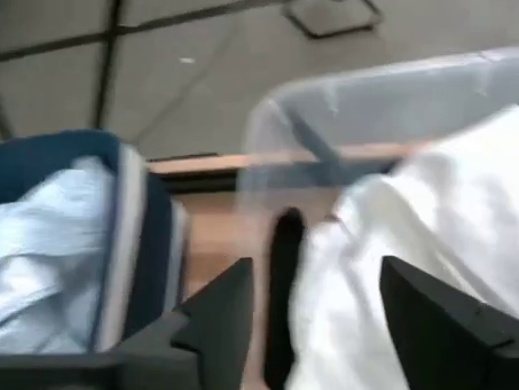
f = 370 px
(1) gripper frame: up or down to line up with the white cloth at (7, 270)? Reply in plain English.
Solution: To aim directly at the white cloth at (7, 270), the end effector must shift, in its own frame, down.
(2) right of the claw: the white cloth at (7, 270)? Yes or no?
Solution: No.
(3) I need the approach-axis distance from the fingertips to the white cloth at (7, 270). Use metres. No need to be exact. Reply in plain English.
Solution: The along-axis distance from the fingertips to the white cloth at (7, 270) works out to 0.13 m.
